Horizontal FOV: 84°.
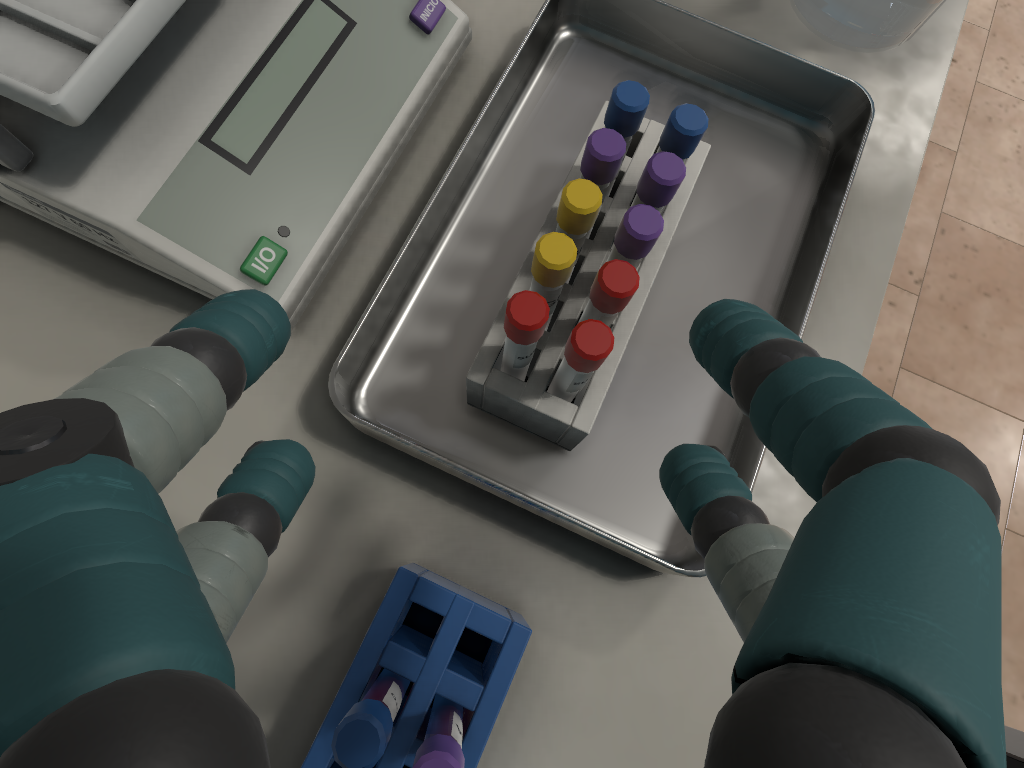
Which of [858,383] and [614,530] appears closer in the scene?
[858,383]

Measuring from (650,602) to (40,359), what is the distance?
33.6 cm

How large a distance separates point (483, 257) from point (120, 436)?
0.266 metres

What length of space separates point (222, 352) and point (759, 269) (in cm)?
31.3

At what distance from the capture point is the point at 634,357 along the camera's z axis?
312 millimetres

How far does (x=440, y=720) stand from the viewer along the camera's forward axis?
0.662ft

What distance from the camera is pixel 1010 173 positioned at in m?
1.488

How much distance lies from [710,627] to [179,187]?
0.331 metres

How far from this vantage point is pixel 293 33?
0.956ft

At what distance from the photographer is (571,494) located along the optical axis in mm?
290

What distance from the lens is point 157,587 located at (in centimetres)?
5.1

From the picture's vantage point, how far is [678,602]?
0.925 feet

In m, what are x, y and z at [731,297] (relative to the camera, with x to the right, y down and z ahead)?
(0.127, -0.050, 0.326)

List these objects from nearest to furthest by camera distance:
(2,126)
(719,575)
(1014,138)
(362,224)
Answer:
(719,575) → (2,126) → (362,224) → (1014,138)

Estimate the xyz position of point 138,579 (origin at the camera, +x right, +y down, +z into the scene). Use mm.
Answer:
(-33, 18, 51)

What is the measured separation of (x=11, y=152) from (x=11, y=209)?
0.091m

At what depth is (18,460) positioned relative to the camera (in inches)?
2.48

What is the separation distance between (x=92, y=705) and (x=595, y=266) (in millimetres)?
252

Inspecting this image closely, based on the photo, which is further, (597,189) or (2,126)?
(2,126)

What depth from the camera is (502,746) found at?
0.260 meters

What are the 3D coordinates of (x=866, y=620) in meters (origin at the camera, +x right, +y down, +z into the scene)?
(0.030, 0.020, 0.047)

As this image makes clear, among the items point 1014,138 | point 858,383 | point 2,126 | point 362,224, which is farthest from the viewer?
point 1014,138

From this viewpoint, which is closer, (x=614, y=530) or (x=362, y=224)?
(x=614, y=530)
